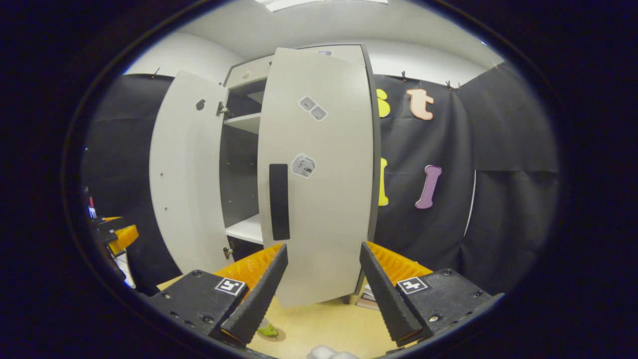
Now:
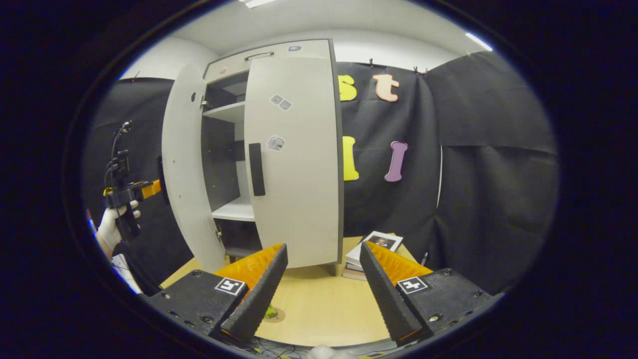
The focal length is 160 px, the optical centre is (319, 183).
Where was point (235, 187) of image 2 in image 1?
[254, 203]
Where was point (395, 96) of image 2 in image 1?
[429, 114]
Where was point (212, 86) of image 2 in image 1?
[235, 91]
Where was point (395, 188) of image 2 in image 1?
[425, 215]
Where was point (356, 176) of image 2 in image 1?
[385, 202]
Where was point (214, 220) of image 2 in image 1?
[227, 237]
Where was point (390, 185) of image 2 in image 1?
[420, 212]
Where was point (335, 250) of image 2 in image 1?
[354, 281]
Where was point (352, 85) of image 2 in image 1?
[385, 100]
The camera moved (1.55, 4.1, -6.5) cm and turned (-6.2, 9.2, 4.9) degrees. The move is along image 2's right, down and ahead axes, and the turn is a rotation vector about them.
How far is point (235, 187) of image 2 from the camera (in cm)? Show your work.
In image 1: (254, 203)
Lens distortion: too large to triangulate
Estimated depth ≈ 70.3 cm
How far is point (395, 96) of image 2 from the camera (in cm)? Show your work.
In image 1: (429, 114)
Lens distortion: too large to triangulate
Estimated depth ≈ 87.8 cm
